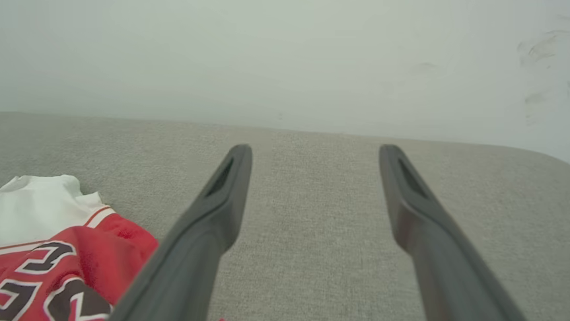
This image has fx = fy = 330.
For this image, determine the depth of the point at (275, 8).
around 54.1 cm
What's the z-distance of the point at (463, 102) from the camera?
around 57.1 cm
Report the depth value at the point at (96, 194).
around 32.4 cm
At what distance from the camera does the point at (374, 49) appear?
around 54.9 cm
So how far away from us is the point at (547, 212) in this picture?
around 33.1 cm
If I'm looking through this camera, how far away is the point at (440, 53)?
around 53.3 cm
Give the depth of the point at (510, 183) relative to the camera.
around 37.2 cm
